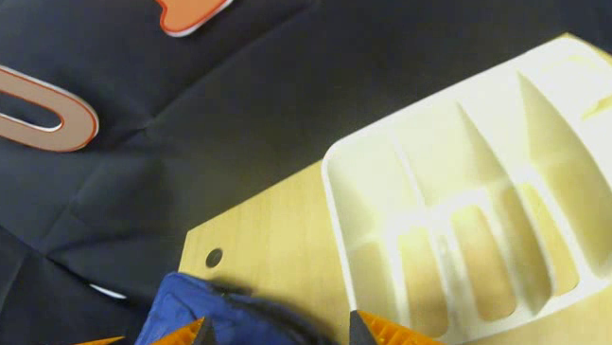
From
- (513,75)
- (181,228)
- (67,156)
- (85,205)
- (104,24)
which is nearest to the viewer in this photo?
(513,75)

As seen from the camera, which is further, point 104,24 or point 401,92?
point 401,92

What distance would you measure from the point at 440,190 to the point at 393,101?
0.804 feet

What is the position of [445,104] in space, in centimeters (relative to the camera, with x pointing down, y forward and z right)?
(-8.4, 30.2, 15.4)

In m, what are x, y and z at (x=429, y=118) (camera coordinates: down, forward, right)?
(-0.068, 0.316, 0.139)

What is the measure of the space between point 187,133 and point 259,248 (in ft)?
0.96

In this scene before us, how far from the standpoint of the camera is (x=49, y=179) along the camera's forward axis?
500 mm

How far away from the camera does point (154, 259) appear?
0.72 meters

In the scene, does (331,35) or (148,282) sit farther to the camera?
(148,282)

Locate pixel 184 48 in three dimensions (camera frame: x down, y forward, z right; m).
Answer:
(-0.203, 0.377, -0.165)

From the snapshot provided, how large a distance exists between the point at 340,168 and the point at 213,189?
1.312 ft

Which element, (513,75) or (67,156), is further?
(67,156)

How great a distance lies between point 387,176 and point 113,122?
1.483ft

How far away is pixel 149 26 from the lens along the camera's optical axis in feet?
1.09

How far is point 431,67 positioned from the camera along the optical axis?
1.643 ft

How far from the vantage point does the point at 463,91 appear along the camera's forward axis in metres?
0.29

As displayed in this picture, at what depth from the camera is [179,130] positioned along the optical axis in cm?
50.4

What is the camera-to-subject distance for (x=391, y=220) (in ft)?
1.41

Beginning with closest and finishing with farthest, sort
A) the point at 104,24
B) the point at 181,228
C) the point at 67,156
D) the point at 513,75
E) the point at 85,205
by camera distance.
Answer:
the point at 513,75, the point at 104,24, the point at 67,156, the point at 85,205, the point at 181,228

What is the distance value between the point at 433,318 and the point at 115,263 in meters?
0.79

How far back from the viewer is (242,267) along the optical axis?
58.0 cm

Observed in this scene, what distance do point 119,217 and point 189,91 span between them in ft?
1.37

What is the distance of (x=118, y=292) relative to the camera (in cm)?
74.5
